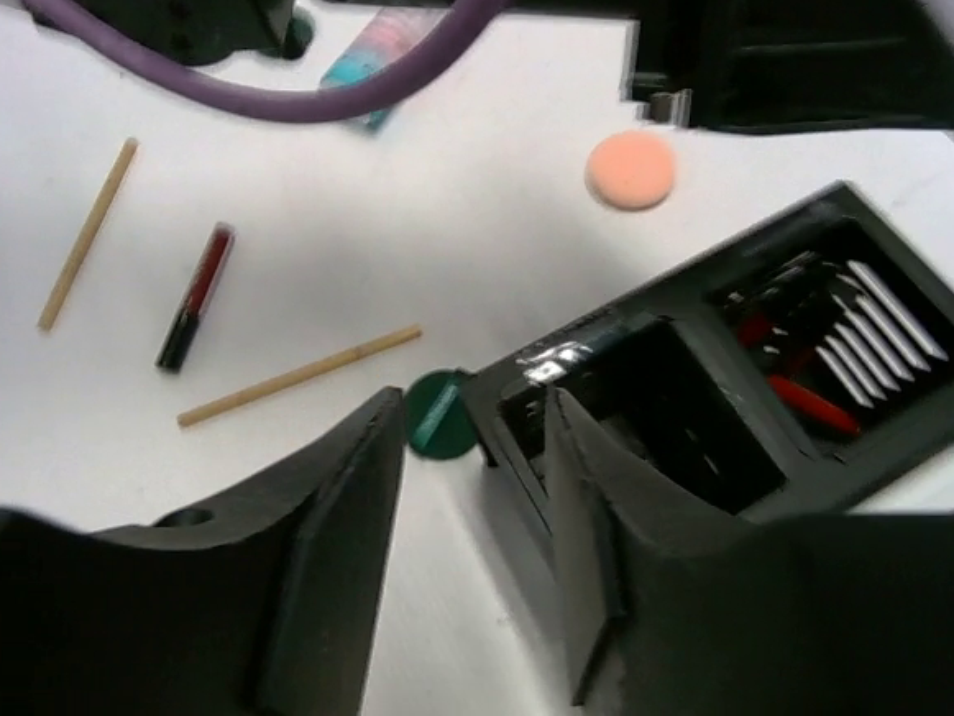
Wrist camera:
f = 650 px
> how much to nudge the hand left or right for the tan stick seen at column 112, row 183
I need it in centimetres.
Left 27.5 cm
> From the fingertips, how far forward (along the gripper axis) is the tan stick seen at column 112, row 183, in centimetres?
28.8 cm
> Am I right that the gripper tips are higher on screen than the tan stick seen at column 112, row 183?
No
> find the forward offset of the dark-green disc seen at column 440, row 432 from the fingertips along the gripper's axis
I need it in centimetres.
10.5 cm
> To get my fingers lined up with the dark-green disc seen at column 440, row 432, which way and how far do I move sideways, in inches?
Left 1.1 in
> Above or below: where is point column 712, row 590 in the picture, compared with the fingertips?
Below
